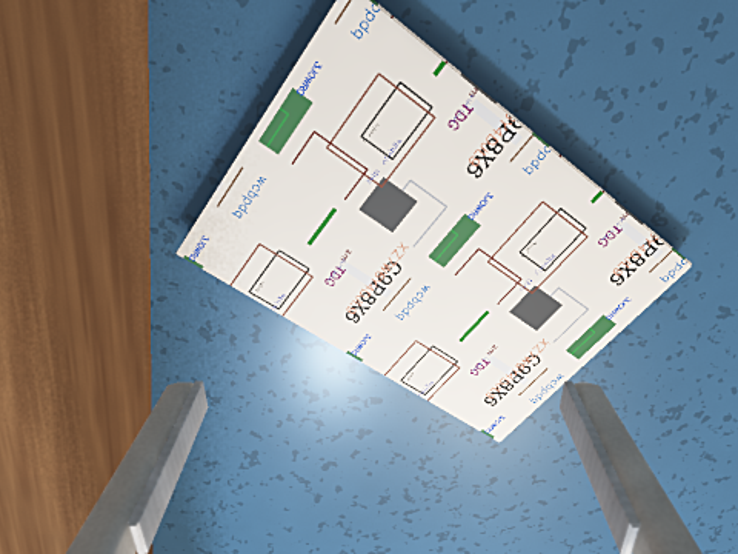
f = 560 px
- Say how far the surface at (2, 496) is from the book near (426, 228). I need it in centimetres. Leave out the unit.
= 30.3
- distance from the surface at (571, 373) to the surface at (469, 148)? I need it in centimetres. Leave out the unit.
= 13.0
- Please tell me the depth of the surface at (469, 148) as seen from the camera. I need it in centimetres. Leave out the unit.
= 22.7
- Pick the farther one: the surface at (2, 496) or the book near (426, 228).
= surface at (2, 496)
